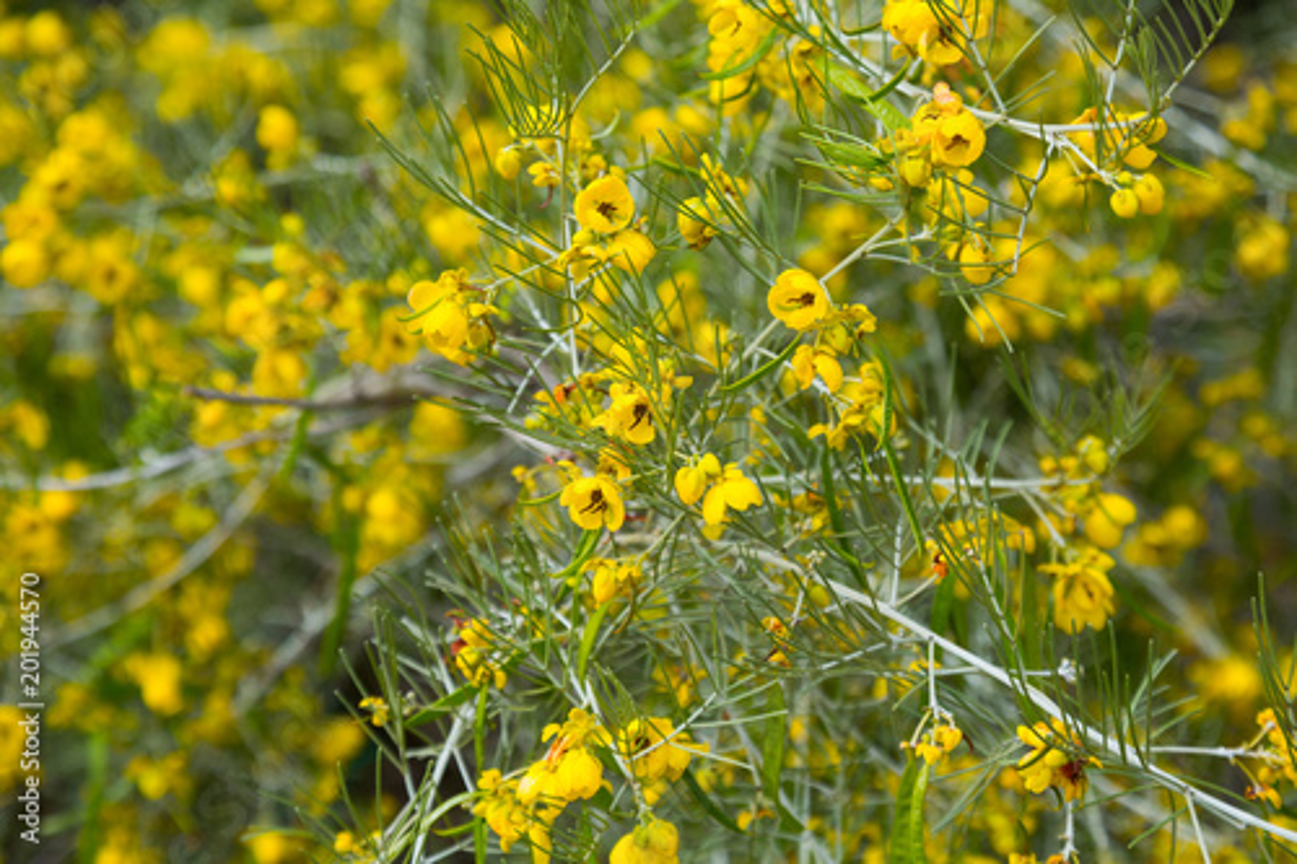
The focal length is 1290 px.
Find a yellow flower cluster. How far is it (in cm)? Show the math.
Location: (452, 317)
Endpoints: (424, 281), (481, 351)
Size in the image = sqrt((481 - 424)^2 + (351 - 281)^2) = 90 px
Physical size ≈ 1.9 cm
Distance = focal length * physical size / size in the image = 1290 * 1.9 / 90 = 27.2 cm
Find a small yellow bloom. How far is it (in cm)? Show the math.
Location: (1082, 590)
Endpoints: (1077, 629), (1085, 548)
Size in the image = sqrt((1085 - 1077)^2 + (629 - 548)^2) = 81 px
Physical size ≈ 2.0 cm
Distance = focal length * physical size / size in the image = 1290 * 2.0 / 81 = 31.9 cm
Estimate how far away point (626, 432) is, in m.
0.270
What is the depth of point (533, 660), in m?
0.305
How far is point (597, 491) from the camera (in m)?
0.276
